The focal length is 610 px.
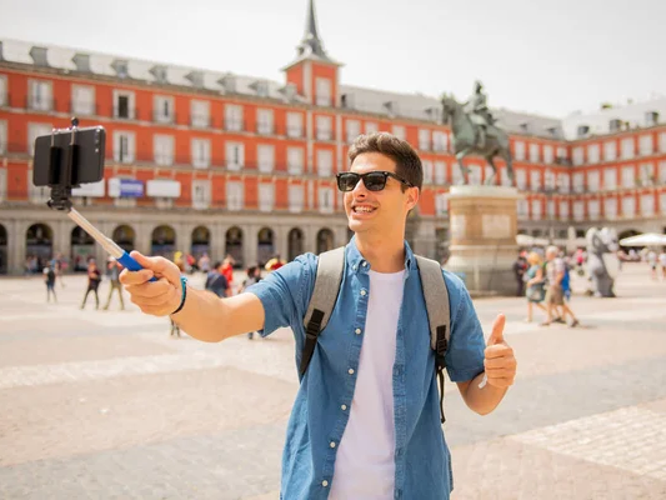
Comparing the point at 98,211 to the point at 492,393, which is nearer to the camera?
the point at 492,393

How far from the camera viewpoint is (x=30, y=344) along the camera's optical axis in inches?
400

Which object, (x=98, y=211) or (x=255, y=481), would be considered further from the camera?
(x=98, y=211)

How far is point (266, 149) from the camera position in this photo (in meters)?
46.7

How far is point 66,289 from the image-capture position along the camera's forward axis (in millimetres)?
25626

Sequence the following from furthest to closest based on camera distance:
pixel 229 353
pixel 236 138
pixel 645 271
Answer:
pixel 236 138 > pixel 645 271 > pixel 229 353

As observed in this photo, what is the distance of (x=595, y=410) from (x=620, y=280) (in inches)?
956

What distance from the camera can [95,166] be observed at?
196 centimetres

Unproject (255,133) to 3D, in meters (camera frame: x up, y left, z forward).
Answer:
(8.80, 5.83, 46.19)

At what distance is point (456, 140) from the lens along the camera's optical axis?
18320 mm

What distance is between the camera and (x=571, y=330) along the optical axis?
36.0 feet

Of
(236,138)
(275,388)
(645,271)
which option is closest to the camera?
(275,388)

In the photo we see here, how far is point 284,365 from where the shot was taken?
8112 mm

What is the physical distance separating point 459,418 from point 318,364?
3824 millimetres

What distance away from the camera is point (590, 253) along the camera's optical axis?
61.7ft

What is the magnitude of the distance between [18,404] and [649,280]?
2776 centimetres

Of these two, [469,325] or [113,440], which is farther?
[113,440]

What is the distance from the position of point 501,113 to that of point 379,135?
211 feet

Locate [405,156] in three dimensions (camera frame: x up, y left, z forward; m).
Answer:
(0.32, -0.25, 2.10)

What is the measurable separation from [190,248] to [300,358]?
139ft

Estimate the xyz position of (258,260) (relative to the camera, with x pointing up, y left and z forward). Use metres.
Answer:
(-0.79, 5.54, 45.34)

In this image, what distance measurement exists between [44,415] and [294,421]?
4.51m

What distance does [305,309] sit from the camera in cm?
203
